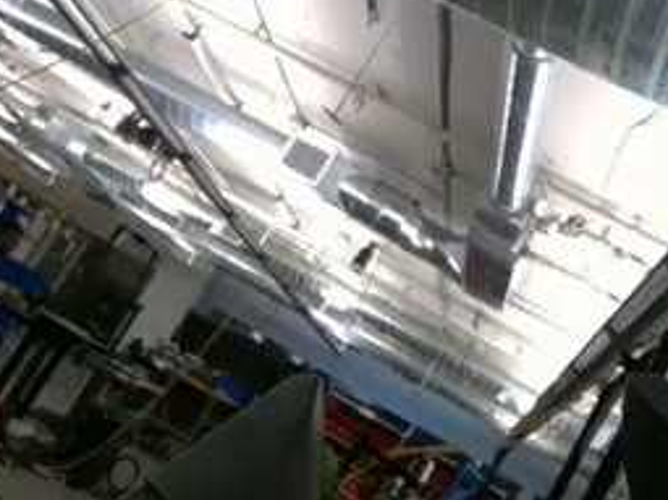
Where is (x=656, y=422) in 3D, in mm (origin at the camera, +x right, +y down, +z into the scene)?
(36, 19, 91)

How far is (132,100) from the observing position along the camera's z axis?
554.0cm

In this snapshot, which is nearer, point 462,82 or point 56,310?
point 462,82

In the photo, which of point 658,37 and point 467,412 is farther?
point 467,412

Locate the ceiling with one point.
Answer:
[407,126]

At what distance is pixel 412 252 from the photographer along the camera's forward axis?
566.5 centimetres

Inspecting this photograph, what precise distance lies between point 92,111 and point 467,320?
111.33 inches

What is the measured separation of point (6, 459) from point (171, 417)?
1.039 meters

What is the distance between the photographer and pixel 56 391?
5.599 meters

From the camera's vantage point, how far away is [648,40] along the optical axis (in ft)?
7.536

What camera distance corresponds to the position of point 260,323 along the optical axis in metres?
5.763

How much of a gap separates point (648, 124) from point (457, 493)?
98.34 inches

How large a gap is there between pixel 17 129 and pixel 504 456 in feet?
12.343

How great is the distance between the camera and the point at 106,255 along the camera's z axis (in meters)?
5.805

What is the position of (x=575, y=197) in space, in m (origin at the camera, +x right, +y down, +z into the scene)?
(1.206, -0.260, 4.149)

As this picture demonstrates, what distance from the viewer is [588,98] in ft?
10.778

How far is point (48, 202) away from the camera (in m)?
5.833

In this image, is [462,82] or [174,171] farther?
[174,171]
